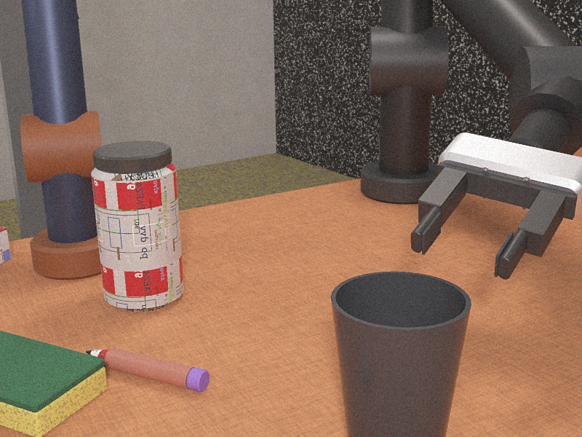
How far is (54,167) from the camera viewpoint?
74.0 centimetres

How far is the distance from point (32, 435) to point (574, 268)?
555 mm

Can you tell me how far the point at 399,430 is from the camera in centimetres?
43.4

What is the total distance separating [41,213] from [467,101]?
2064 mm

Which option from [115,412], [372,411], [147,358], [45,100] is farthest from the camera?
[45,100]

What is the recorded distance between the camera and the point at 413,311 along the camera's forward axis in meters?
0.484

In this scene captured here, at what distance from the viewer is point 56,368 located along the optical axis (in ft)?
1.781

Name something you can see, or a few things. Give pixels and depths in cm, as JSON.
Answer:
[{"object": "marker", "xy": [154, 368], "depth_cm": 56.7}]

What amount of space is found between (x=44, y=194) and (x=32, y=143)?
0.062 metres

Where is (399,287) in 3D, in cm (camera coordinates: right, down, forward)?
(7.0, 4.5, 48.3)

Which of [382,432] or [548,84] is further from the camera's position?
[548,84]

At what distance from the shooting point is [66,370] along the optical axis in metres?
0.541

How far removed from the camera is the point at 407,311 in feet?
1.592

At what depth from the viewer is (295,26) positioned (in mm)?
4324

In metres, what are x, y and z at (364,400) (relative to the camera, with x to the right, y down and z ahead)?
(0.043, 0.107, 0.436)

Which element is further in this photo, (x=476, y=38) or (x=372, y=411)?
(x=476, y=38)

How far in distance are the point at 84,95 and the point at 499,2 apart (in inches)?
17.48

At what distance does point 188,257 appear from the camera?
826mm
